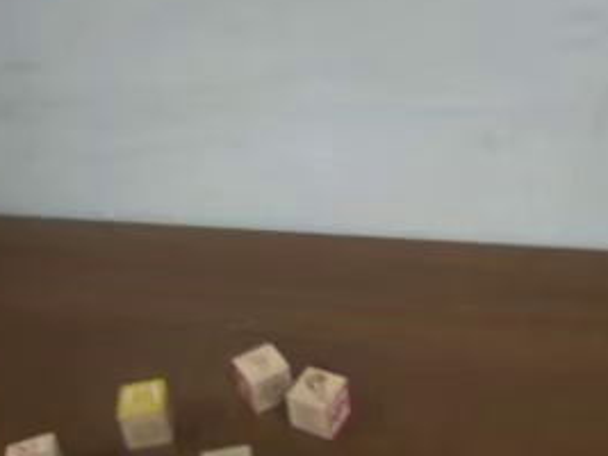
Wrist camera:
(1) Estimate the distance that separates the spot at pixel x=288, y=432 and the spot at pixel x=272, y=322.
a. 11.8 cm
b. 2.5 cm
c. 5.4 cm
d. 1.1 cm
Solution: a.
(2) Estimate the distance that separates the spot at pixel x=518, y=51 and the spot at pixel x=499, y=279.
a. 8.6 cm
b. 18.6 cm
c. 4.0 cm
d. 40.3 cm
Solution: b.
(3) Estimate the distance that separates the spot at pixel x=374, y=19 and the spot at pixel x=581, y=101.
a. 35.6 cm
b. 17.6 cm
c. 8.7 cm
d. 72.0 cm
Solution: b.
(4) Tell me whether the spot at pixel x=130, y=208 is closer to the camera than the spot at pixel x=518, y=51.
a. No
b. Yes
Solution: a.
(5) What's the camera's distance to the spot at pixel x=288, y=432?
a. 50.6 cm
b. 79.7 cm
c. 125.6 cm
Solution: a.
